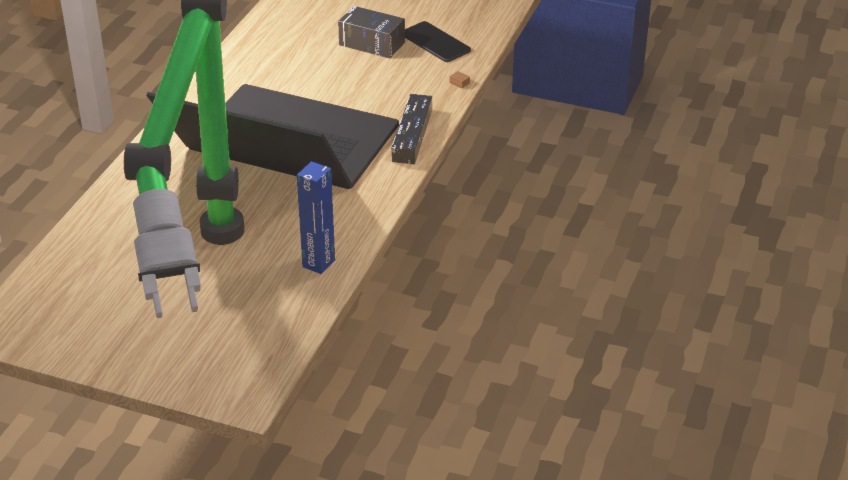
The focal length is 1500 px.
What distance separates the box at <371, 32> from the camera (centimetres)?
The box at <371, 32> sits about 322 cm away.

What distance separates the phone at <436, 41> from the camera (centimetres)?
The phone at <436, 41> sits about 328 cm away.

What distance separates the block at <459, 79> from the camera (centimetres)?
The block at <459, 79> sits about 315 cm away.

What distance separates the spot at pixel <312, 150> from the camera (centimetres)?
The spot at pixel <312, 150> sits about 274 cm away.

What distance separates the spot at pixel <157, 313> from the camera (centimetres)?
The spot at pixel <157, 313> sits about 234 cm away.

